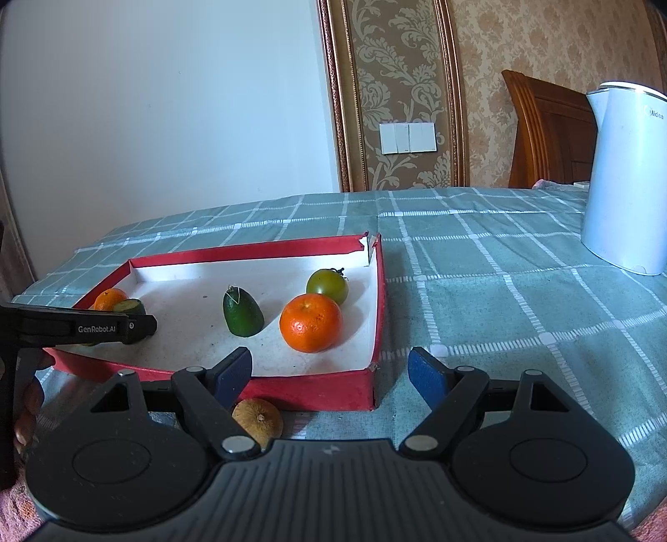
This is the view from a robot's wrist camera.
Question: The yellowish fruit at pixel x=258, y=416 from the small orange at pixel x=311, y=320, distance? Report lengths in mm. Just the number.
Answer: 78

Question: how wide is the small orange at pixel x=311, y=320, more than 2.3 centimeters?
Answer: yep

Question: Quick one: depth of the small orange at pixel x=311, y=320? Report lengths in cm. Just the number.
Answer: 20.7

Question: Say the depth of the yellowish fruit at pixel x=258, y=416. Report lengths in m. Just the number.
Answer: 0.147

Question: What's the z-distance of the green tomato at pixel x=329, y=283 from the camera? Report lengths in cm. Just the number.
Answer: 24.8

